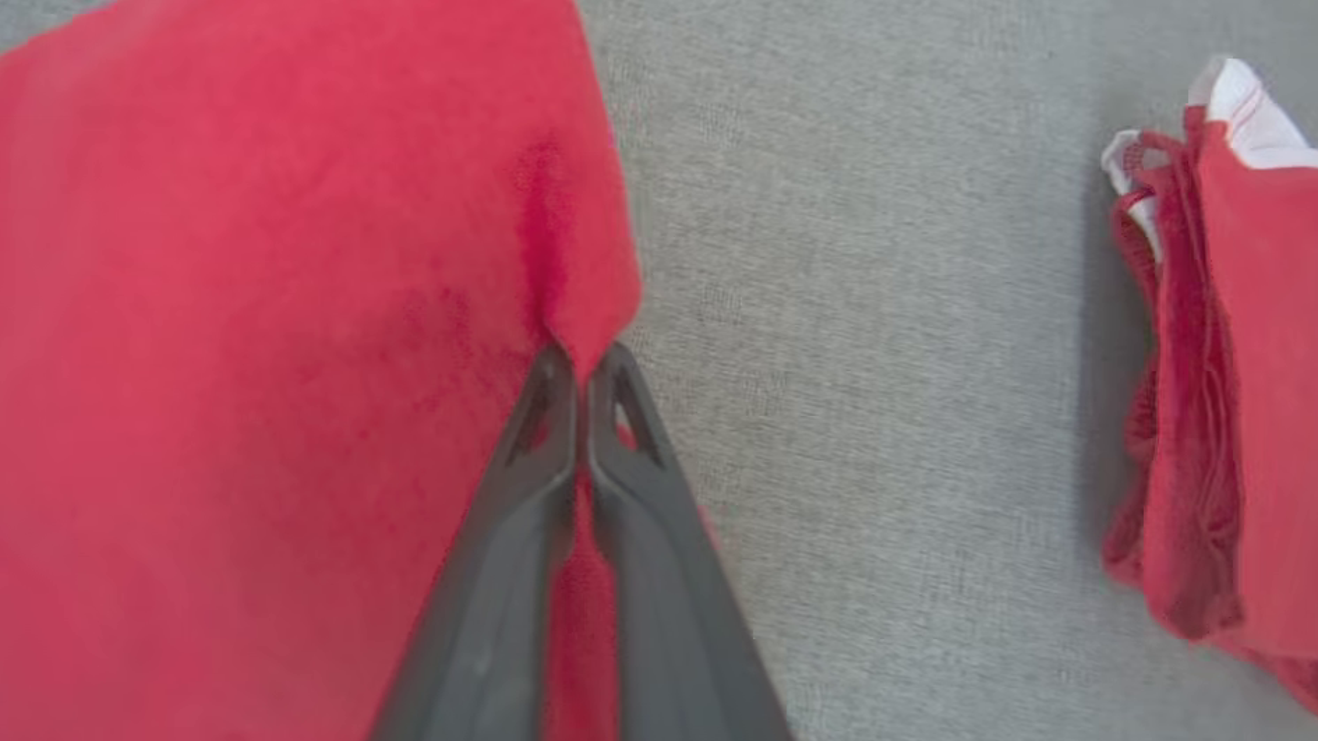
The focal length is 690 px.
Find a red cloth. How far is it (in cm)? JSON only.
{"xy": [1317, 274], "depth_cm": 17.8}
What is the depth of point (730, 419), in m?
0.185
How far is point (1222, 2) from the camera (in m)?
0.256
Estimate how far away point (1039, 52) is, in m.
0.224
